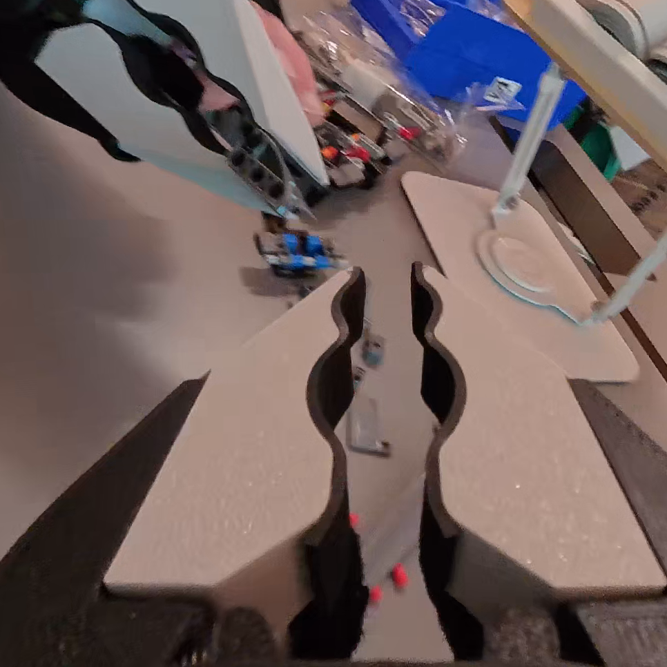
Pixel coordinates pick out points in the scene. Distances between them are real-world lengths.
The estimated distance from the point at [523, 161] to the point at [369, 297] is 21.1 cm.
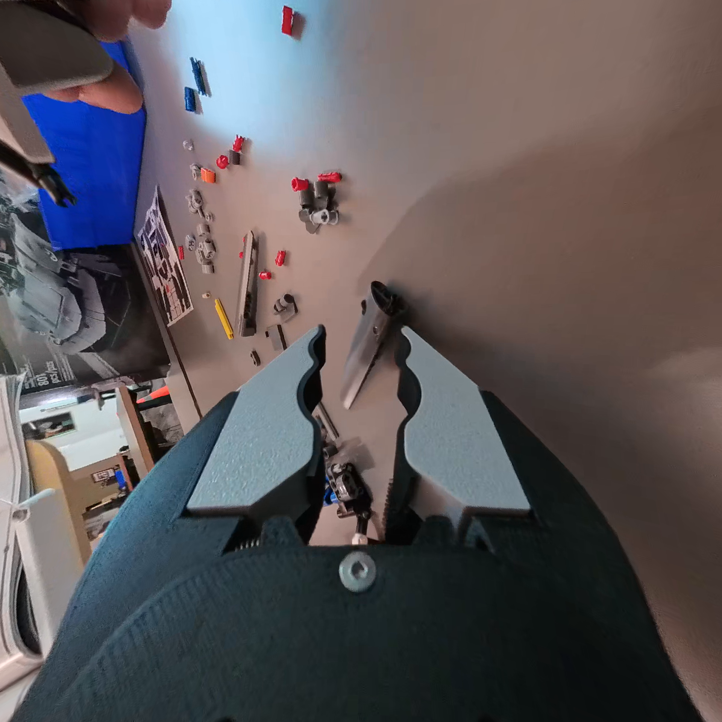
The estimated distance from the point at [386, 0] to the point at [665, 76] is 10.7 cm.
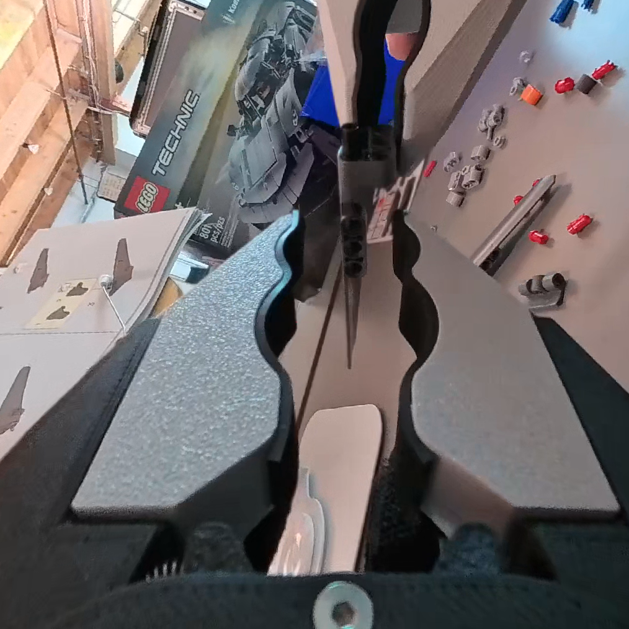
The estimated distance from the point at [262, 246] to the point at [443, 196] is 29.6 cm.
